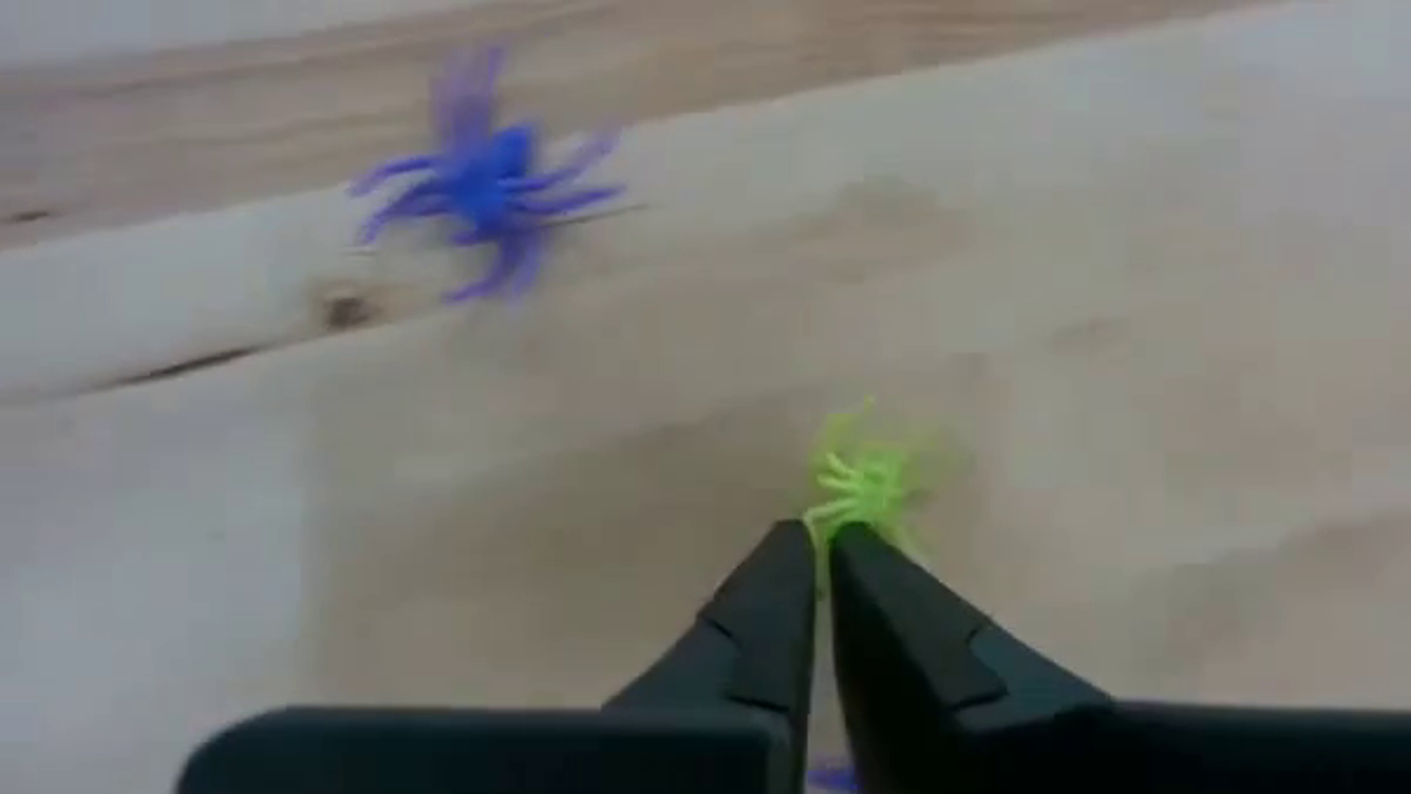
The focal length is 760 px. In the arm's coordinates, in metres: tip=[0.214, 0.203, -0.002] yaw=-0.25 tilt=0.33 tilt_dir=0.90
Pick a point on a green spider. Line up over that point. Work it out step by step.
Green spider: pixel (869, 480)
Where the gripper would land: (818, 553)
Offset right in the image ≈ 0.008 m
Offset up in the image ≈ 0.010 m
Image right, in the arm's axes = (cos(yaw), sin(yaw)) = (cos(-0.25), sin(-0.25)) = (0.969, -0.247)
Image up, in the arm's axes = (-sin(yaw), cos(yaw)) = (0.247, 0.969)
Move = offset right × image right + offset up × image up = 0.008 × (0.969, -0.247) + 0.010 × (0.247, 0.969) = (0.010, 0.008) m
Target = tip + move = (0.214, 0.203) + (0.010, 0.008) = (0.224, 0.211) m
Length of the move = √(0.010² + 0.008²) = 0.013 m
Already lined up (within 0.02 m)? 0.013 < 0.02, so yes
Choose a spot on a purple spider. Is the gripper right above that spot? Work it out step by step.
Purple spider: pixel (482, 175)
Where the gripper would land: (818, 553)
Offset right in the image ≈ -0.048 m
Offset up in the image ≈ 0.054 m
Image right, in the arm's axes = (cos(yaw), sin(yaw)) = (cos(-0.25), sin(-0.25)) = (0.969, -0.247)
Image up, in the arm's axes = (-sin(yaw), cos(yaw)) = (0.247, 0.969)
Move = offset right × image right + offset up × image up = -0.048 × (0.969, -0.247) + 0.054 × (0.247, 0.969) = (-0.033, 0.064) m
Target = tip + move = (0.214, 0.203) + (-0.033, 0.064) = (0.181, 0.267) m
Length of the move = √((-0.033)² + 0.064²) = 0.072 m
Lined up (within 0.02 m)? 0.072 ≥ 0.02, so no
